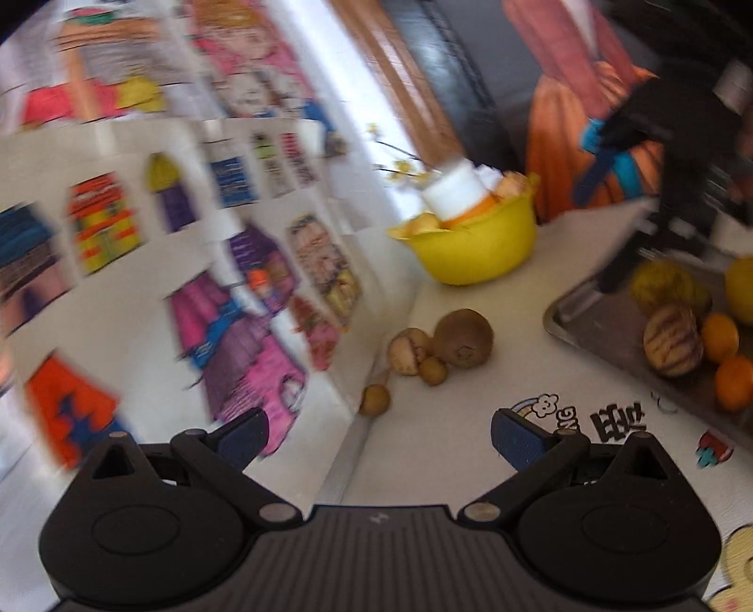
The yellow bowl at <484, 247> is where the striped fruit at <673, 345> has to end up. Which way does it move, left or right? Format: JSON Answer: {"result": "left"}
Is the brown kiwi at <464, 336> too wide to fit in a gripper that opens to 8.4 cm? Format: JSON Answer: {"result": false}
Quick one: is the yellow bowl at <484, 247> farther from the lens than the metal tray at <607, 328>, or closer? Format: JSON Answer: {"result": "farther"}
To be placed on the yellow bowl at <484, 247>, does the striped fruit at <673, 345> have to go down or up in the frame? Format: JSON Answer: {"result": "up"}
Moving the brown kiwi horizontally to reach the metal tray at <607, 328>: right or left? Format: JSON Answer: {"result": "right"}
